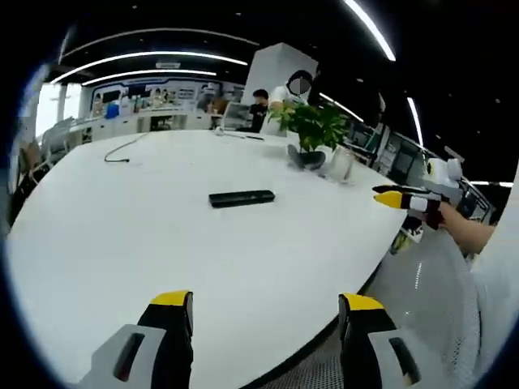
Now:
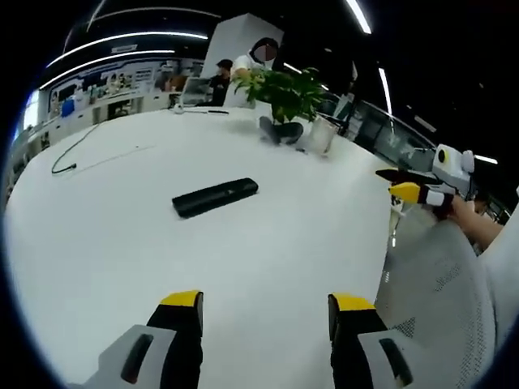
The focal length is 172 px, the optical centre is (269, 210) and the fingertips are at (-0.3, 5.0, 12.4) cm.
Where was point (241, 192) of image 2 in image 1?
[261, 198]
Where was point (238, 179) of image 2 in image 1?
[260, 190]
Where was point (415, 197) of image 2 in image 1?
[398, 202]
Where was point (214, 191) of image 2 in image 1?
[241, 195]
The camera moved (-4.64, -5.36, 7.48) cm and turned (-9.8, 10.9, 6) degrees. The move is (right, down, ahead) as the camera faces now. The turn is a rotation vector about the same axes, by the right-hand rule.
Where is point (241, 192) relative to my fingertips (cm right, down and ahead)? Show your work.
Same point in image 1: (261, 198)
Lens distortion: small
Corrected for the turn = (261, 198) rotated by (9.8, -10.9, -6) degrees = (224, 170)
Parallax in y = 170 − 192 = -22 px
Pixels from centre = 170 − 210 = -40 px
Depth = (focal length × move down − pixels from centre × move ahead) / parallax = (172 × (-5.36) − (-40) × 7.48) / (-22) = (-921.92 − (-299.2)) / (-22) = -622.72 / (-22) = 28.3 cm
Right of the camera ≈ -4.8 cm
Down from the camera ≈ -3.1 cm
From the fingertips = (right, down, depth) − fingertips = (-4.8, -3.1, 28.3) − (-0.3, 5.0, 12.4) = (-4.5, -8.1, 15.9) cm
Between the fingers? no
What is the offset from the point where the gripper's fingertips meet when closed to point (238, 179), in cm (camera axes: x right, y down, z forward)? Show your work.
Same point in image 1: (260, 190)
Lens distortion: small
Corrected for the turn = (260, 190) rotated by (9.8, -10.9, -6) degrees = (222, 161)
Parallax in y = 161 − 179 = -18 px
Pixels from centre = 161 − 210 = -49 px
Depth = (focal length × move down − pixels from centre × move ahead) / parallax = (172 × (-5.36) − (-49) × 7.48) / (-18) = (-921.92 − (-366.52)) / (-18) = -555.4 / (-18) = 30.9 cm
Right of the camera ≈ -5.8 cm
Down from the camera ≈ -5.7 cm
From the fingertips = (right, down, depth) − fingertips = (-5.8, -5.7, 30.9) − (-0.3, 5.0, 12.4) = (-5.5, -10.7, 18.5) cm
Between the fingers? no
